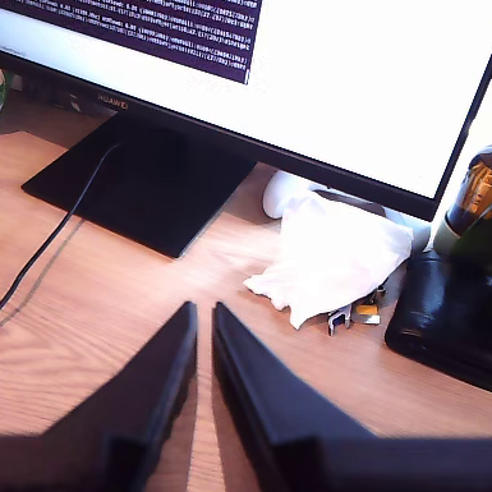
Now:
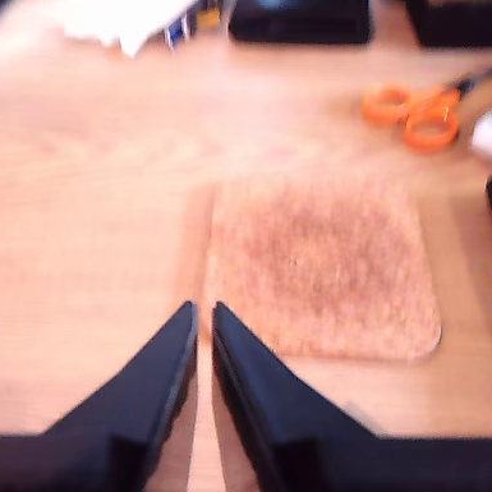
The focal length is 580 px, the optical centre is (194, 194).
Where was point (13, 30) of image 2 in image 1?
[201, 265]
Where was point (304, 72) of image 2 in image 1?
[446, 403]
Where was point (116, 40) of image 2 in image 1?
[287, 308]
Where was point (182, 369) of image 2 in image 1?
on the gripper
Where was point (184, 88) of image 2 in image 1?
[338, 384]
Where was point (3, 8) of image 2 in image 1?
[195, 237]
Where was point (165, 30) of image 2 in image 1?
[329, 314]
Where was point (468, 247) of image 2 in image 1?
out of view
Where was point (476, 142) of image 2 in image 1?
out of view
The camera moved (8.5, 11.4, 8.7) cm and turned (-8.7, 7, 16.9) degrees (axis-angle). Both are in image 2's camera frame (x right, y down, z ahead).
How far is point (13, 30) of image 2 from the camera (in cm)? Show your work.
In image 1: (201, 265)
Lens distortion: small
With the camera's turn undone = (201, 265) rotated by (8.7, -7, -16.9) degrees = (138, 183)
Disparity in y = 183 - 30 = 153 px
Pixels from centre = 183 - 194 = -11 px
Depth = (focal length · move down - pixels from centre · move ahead) / disparity = (580 · 11.4 - (-11) · 8.7) / 153 = (6612 - (-95.7)) / 153 = 6707.7 / 153 = 43.8 cm
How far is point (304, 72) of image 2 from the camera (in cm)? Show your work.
In image 1: (446, 403)
Lens distortion: small
With the camera's turn undone = (446, 403) rotated by (8.7, -7, -16.9) degrees = (393, 237)
Disparity in y = 237 - 72 = 165 px
Pixels from centre = 237 - 194 = 43 px
Depth = (focal length · move down - pixels from centre · move ahead) / disparity = (580 · 11.4 - 43 · 8.7) / 165 = (6612 - 374.1) / 165 = 6237.9 / 165 = 37.8 cm
